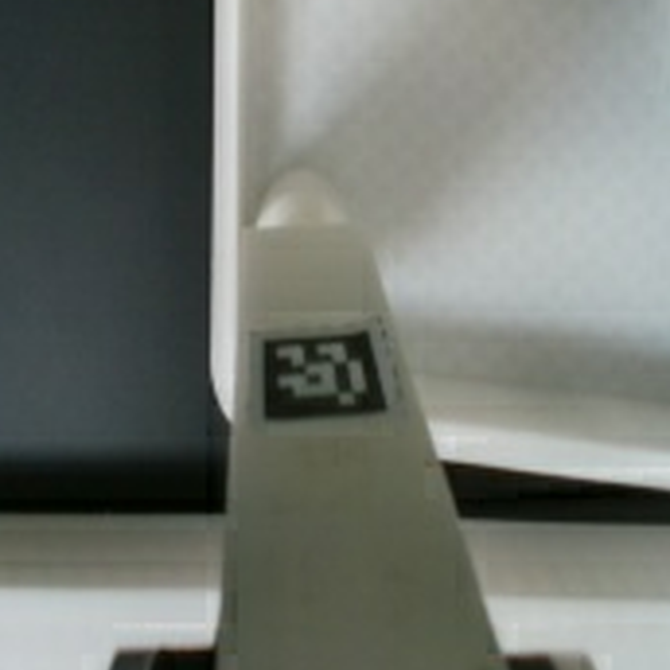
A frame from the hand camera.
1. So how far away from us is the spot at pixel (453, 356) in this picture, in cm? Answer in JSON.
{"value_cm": 20.4}
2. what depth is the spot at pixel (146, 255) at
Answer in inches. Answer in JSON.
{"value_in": 7.9}
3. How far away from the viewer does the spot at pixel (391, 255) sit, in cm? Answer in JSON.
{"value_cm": 19.8}
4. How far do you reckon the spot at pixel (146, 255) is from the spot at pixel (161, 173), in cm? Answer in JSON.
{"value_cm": 1.6}
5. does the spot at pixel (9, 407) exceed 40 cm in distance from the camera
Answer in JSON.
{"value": false}
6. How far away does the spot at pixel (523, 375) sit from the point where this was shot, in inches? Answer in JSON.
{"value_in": 8.1}
